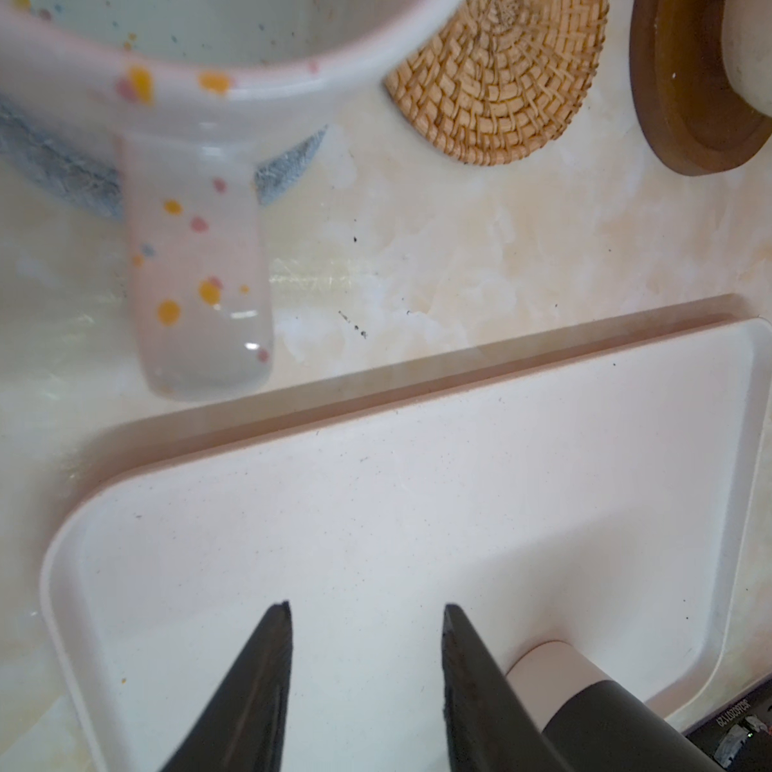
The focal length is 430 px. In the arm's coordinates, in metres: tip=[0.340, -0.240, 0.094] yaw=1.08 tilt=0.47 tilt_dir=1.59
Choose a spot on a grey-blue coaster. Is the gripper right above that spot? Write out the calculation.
Grey-blue coaster: pixel (80, 181)
Where the gripper would land: (284, 473)
Gap right in the image ≈ -0.052 m
Gap up in the image ≈ 0.093 m
Image right, in the arm's axes = (cos(yaw), sin(yaw)) = (cos(1.08), sin(1.08)) = (0.471, 0.882)
Image up, in the arm's axes = (-sin(yaw), cos(yaw)) = (-0.882, 0.471)
Move = gap right · image right + gap up · image up = -0.052 · (0.471, 0.882) + 0.093 · (-0.882, 0.471) = (-0.107, -0.002) m
Target = tip + move = (0.340, -0.240) + (-0.107, -0.002) = (0.233, -0.242) m
Distance to move = √((-0.107)² + (-0.002)²) = 0.107 m
Lined up (within 0.02 m)? 0.107 ≥ 0.02, so no
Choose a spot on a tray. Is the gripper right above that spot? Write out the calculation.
Tray: pixel (543, 494)
Where the gripper would land: (284, 473)
Gap right in the image ≈ 0.133 m
Gap up in the image ≈ -0.037 m
Image right, in the arm's axes = (cos(yaw), sin(yaw)) = (cos(1.08), sin(1.08)) = (0.471, 0.882)
Image up, in the arm's axes = (-sin(yaw), cos(yaw)) = (-0.882, 0.471)
Move = gap right · image right + gap up · image up = 0.133 · (0.471, 0.882) + (-0.037) · (-0.882, 0.471) = (0.095, 0.100) m
Target = tip + move = (0.340, -0.240) + (0.095, 0.100) = (0.435, -0.140) m
Distance to move = √(0.095² + 0.100²) = 0.138 m
Lined up (within 0.02 m)? 0.138 ≥ 0.02, so no
